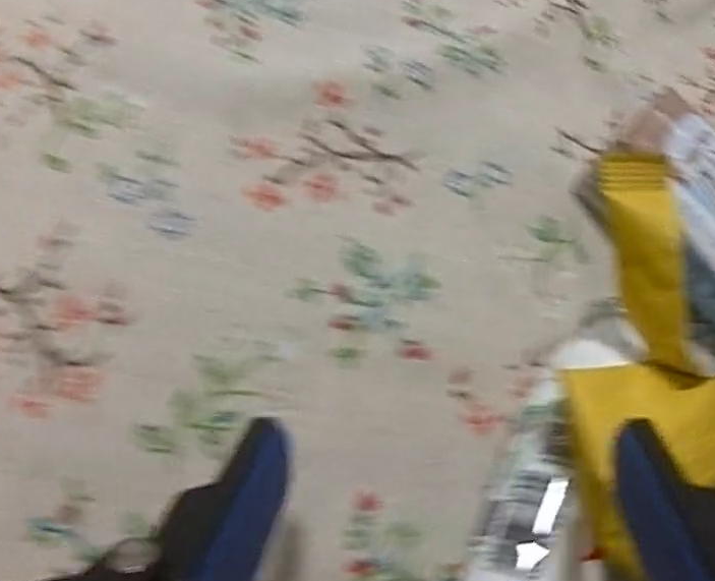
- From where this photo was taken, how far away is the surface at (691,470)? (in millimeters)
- 140 millimeters
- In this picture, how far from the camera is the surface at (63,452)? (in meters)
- 0.151 meters
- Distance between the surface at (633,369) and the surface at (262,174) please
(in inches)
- 4.9 inches
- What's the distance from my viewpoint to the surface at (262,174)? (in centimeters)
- 19.2 centimeters
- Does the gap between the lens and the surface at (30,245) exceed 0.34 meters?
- no
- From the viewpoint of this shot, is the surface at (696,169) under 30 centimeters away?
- yes
